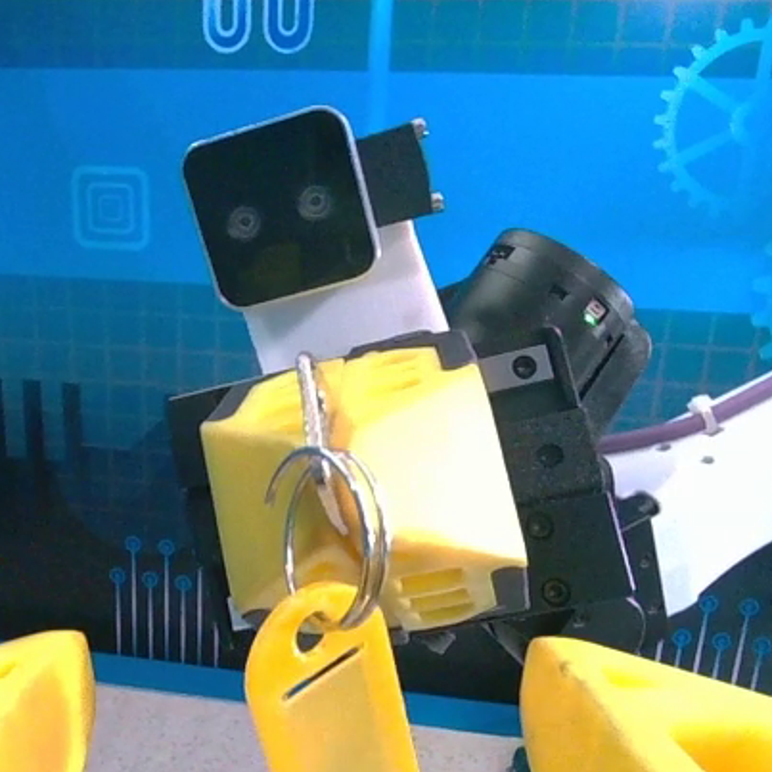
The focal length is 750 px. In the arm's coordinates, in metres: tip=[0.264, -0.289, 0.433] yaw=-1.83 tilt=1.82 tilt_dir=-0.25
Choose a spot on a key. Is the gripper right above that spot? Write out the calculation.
Key: at (315, 416)
Going straight down, the gripper lands at: (305, 677)
Gap right in the picture ≈ 0.001 m
Gap up in the picture ≈ 0.026 m
Picture right, in the arm's axes = (cos(yaw), sin(yaw)) = (cos(-1.83), sin(-1.83)) = (-0.256, -0.967)
Picture up, in the arm's axes = (-sin(yaw), cos(yaw)) = (0.967, -0.256)
Move = gap right · picture right + gap up · picture up = 0.001 · (-0.256, -0.967) + 0.026 · (0.967, -0.256) = (0.025, -0.008) m
Target = tip + move = (0.264, -0.289) + (0.025, -0.008) = (0.289, -0.297) m
Distance to move = √(0.025² + (-0.008)²) = 0.026 m
Lined up (within 0.02 m)? 0.026 ≥ 0.02, so no
